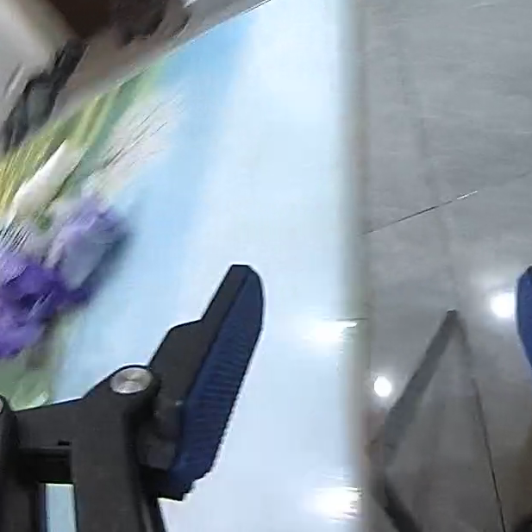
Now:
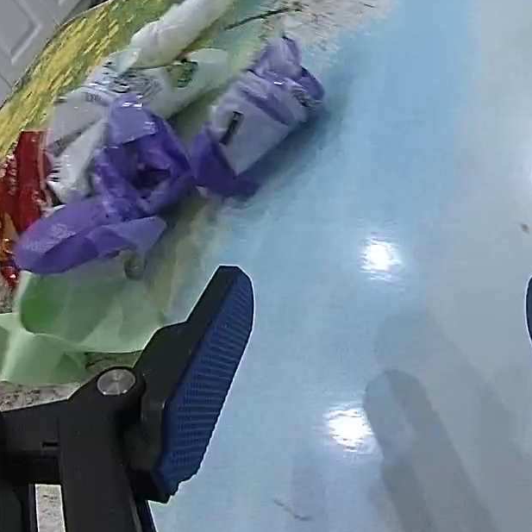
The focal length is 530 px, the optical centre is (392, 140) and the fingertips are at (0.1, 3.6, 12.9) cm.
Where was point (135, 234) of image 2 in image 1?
[24, 337]
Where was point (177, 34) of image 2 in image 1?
[38, 193]
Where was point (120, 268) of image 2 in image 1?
[23, 362]
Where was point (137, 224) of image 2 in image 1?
[24, 331]
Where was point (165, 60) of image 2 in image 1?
[32, 216]
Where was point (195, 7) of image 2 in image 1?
[53, 166]
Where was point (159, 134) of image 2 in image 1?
[31, 271]
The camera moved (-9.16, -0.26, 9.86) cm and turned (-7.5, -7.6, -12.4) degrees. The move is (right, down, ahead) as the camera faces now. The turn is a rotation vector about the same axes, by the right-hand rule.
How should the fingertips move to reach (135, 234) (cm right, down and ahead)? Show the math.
Same point in image 1: (24, 337)
Lens distortion: too large to triangulate
Estimated depth ~ 19.1 cm
Right of the camera ~ -10.2 cm
Down from the camera ~ 3.7 cm
From the fingertips = (right, down, depth) - fingertips = (-10.2, 3.7, 19.1) - (0.1, 3.6, 12.9) = (-10.3, 0.1, 6.2) cm
Is that point where the fingertips would close? no
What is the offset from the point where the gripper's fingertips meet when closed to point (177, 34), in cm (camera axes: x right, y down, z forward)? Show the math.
Same point in image 1: (38, 193)
Lens distortion: too large to triangulate
Estimated depth ~ 30.4 cm
Right of the camera ~ -13.3 cm
Down from the camera ~ -6.6 cm
From the fingertips = (right, down, depth) - fingertips = (-13.3, -6.6, 30.4) - (0.1, 3.6, 12.9) = (-13.4, -10.2, 17.5) cm
Is that point where the fingertips would close? no
